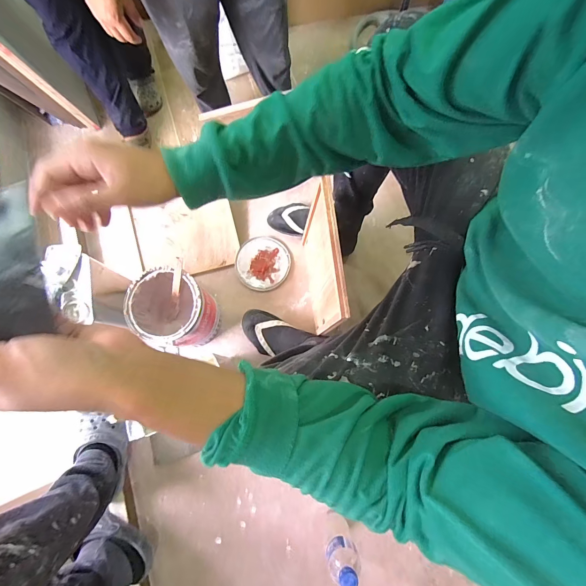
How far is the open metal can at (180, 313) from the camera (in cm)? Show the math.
Endpoints: (123, 311), (219, 311)
Actual size ≈ 23.3 cm
Size in the image = 219 - 123 = 96 px
Focal length ≈ 310 px
Depth = focal length * actual size / size in the image = 310 * 23.3 / 96 = 75.2 cm
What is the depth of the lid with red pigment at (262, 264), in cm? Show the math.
Endpoints: (234, 264), (291, 264)
Actual size ≈ 16.2 cm
Size in the image = 291 - 234 = 57 px
Depth = focal length * actual size / size in the image = 310 * 16.2 / 57 = 88.1 cm
